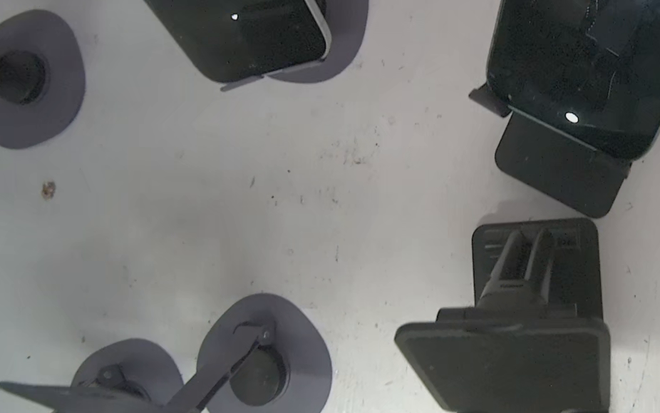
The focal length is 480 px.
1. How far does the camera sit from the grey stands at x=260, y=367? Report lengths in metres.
0.305 m
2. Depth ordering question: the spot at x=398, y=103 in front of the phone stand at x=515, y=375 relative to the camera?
Nope
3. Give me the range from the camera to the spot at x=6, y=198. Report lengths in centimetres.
39.8 cm
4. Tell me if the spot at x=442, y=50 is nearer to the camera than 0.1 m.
Nope
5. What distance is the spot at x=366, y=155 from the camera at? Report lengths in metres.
0.292 m
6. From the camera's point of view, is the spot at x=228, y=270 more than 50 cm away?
Nope
